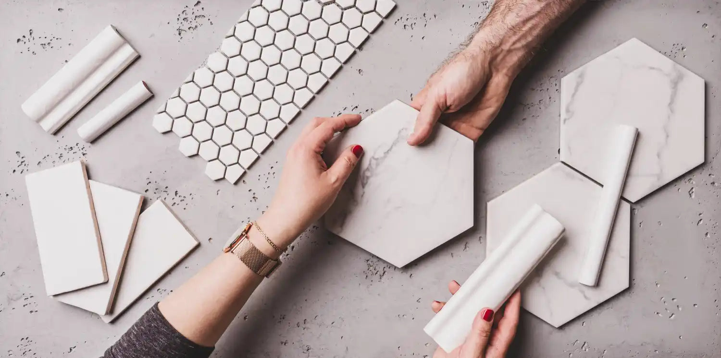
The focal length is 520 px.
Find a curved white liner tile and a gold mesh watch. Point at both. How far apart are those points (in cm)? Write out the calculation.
Curved white liner tile: pixel (608, 201), depth: about 61.3 cm
Gold mesh watch: pixel (251, 254), depth: about 56.6 cm
Offset across the image: about 41.2 cm
Depth offset = 61.3 - 56.6 = 4.7 cm
Total distance = sqrt(offset across the image^2 + depth offset^2) = sqrt(41.2^2 + 4.7^2) = 41.5 cm
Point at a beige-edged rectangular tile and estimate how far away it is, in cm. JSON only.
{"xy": [113, 244], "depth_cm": 63.6}
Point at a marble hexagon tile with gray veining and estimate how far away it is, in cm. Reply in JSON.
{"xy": [640, 107], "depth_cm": 62.6}
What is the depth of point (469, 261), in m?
0.642
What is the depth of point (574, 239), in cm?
62.3
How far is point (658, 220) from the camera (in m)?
0.639
